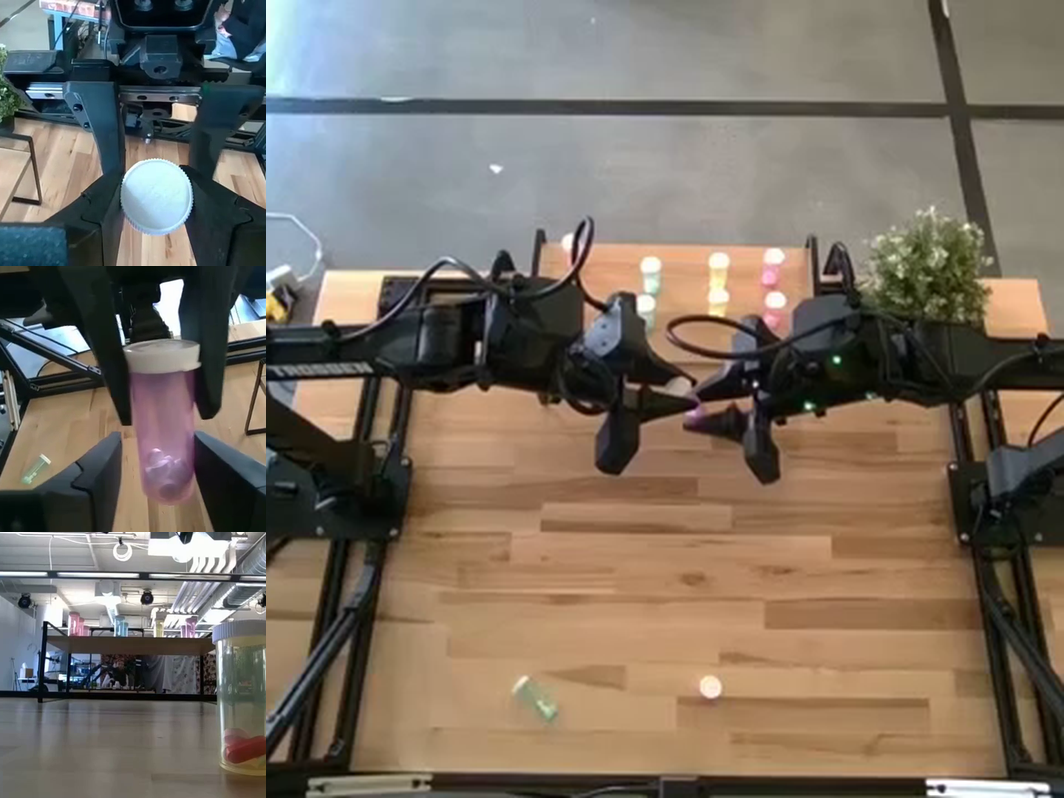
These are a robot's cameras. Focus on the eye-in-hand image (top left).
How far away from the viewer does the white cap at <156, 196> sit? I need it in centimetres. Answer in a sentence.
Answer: The z-distance from the camera to the white cap at <156, 196> is 8.4 cm.
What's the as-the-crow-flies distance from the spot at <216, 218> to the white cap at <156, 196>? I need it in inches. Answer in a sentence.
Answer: The real-world distance between the spot at <216, 218> and the white cap at <156, 196> is approximately 0.9 in.
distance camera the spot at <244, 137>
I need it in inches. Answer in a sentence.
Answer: The estimated depth of the spot at <244, 137> from the camera is 26.7 in.
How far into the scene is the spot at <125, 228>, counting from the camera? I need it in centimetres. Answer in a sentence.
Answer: The depth of the spot at <125, 228> is 45.1 cm.
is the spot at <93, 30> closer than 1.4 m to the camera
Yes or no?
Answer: No
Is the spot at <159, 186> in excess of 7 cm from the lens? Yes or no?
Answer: Yes
